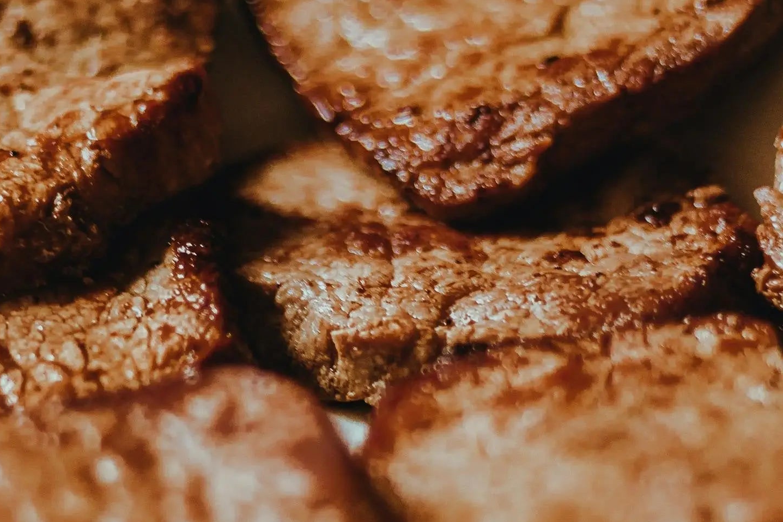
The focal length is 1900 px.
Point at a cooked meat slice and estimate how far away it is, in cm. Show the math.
Location: (454, 279)
Edge pixels: (229, 279), (751, 267)
Span in the image = √((751 - 229)² + (279 - 267)²) = 522 px
Physical span ≈ 7.5 cm
Depth = focal length · physical span / span in the image = 1900 · 7.5 / 522 = 27.3 cm
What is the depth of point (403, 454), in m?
0.242
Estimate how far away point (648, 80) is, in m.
0.278
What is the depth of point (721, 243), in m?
0.268
